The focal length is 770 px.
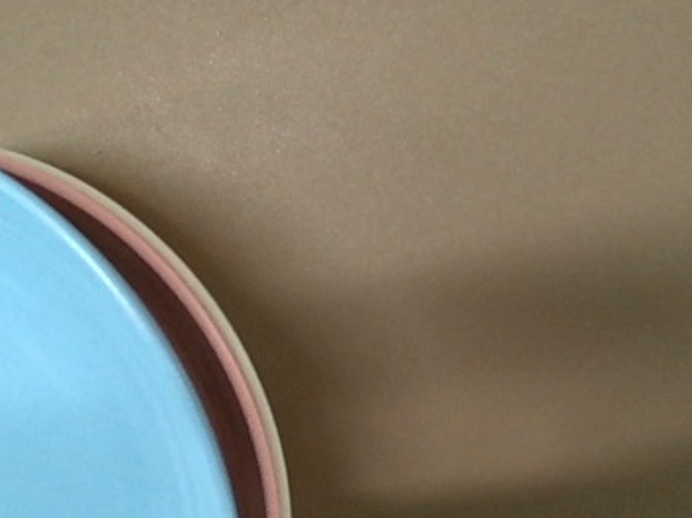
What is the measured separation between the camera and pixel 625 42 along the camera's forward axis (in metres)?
0.194

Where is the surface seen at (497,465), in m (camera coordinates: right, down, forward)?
(0.040, 0.056, 0.204)

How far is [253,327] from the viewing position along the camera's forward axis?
0.210 metres

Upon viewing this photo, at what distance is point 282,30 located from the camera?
0.204 metres

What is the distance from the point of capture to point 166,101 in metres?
0.209

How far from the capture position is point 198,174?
0.687ft

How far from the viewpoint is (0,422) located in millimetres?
187

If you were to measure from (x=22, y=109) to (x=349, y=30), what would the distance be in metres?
0.095

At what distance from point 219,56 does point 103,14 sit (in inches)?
1.39

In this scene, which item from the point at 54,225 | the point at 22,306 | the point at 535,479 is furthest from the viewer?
the point at 535,479

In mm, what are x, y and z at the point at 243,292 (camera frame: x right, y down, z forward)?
(-29, 9, 210)

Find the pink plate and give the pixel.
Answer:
(229, 416)

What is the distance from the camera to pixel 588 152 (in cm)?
19.7

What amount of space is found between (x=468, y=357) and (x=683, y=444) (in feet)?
0.191

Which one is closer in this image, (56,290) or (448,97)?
(56,290)

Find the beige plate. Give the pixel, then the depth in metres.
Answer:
(273, 475), 0.173 metres

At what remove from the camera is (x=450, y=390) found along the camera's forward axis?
0.670ft

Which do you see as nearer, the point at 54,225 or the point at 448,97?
the point at 54,225

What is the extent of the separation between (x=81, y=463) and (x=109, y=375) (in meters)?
0.026
